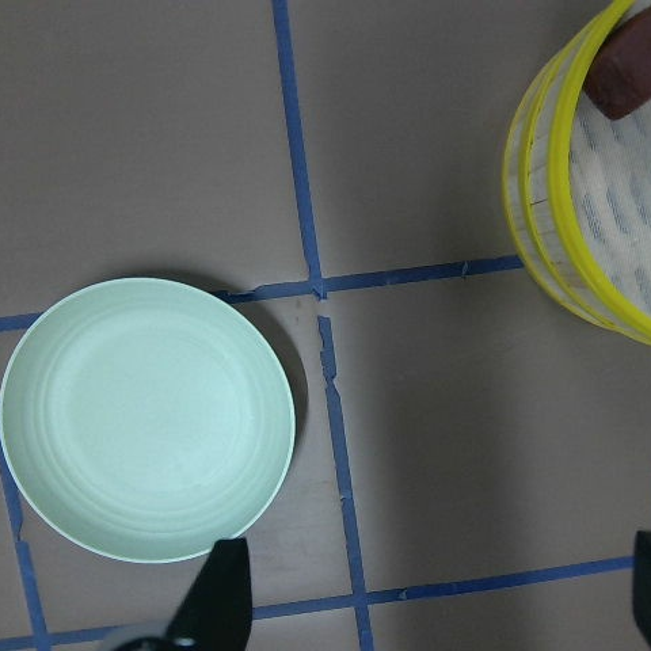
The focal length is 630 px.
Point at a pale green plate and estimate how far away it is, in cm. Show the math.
Pixel: (148, 414)
Endpoints: (17, 484), (275, 355)
Size in the image = sqrt((275 - 17)^2 + (484 - 355)^2) = 288 px
Real size: about 20.2 cm
Depth = focal length * real size / size in the image = 630 * 20.2 / 288 = 44.2 cm
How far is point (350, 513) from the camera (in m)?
0.47
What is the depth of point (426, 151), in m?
0.44
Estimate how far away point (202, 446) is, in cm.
45.6
